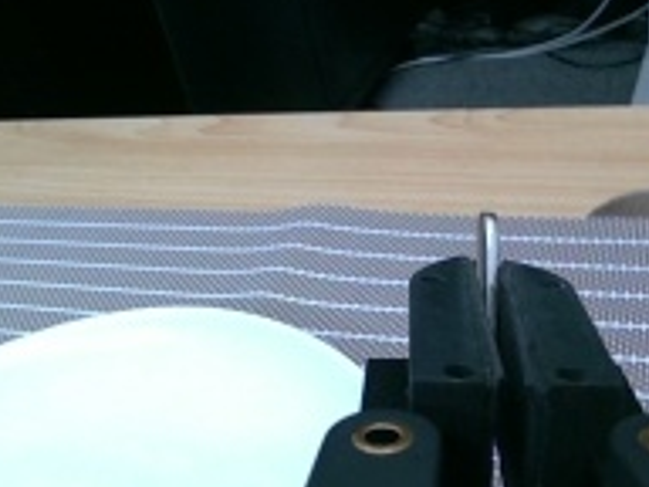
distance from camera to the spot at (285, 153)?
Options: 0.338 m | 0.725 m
0.338 m
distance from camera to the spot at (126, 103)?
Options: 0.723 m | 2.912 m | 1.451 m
1.451 m
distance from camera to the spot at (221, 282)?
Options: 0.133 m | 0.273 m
0.273 m
